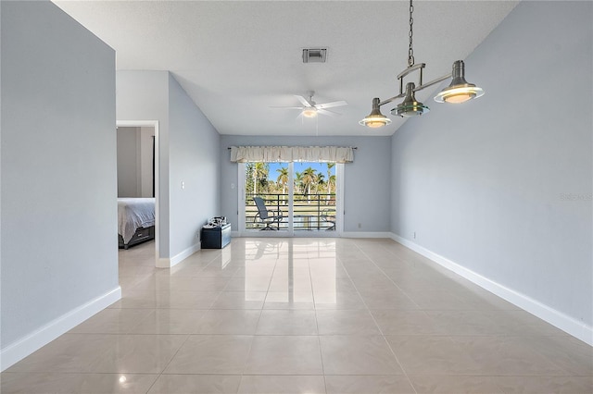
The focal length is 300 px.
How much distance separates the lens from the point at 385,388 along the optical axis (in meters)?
1.54

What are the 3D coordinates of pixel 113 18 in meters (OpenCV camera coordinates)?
(-1.79, -1.75, 2.89)

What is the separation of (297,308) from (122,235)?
12.7 feet

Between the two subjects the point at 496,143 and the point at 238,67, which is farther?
the point at 238,67

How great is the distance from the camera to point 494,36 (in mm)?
3121

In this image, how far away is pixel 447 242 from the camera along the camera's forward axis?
13.5ft

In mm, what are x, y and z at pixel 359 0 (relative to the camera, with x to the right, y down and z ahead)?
(585, -1842, 2764)

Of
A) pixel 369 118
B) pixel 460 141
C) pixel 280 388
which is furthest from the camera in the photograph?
pixel 460 141

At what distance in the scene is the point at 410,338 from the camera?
2076 mm

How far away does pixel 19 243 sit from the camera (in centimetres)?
185

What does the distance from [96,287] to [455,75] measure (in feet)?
10.2

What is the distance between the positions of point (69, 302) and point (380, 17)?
147 inches

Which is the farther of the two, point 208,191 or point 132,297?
point 208,191

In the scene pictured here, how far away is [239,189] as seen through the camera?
671 cm

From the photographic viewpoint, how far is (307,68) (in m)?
3.90

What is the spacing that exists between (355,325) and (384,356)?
435mm

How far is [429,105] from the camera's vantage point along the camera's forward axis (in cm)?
475

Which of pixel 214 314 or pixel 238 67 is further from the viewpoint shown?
pixel 238 67

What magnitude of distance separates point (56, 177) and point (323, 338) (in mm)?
2230

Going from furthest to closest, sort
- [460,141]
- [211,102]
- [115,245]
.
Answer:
[211,102] → [460,141] → [115,245]

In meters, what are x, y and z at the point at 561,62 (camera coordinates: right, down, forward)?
(2.08, -1.06, 2.32)

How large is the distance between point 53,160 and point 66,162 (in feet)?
0.40

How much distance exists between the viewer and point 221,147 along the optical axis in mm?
6680
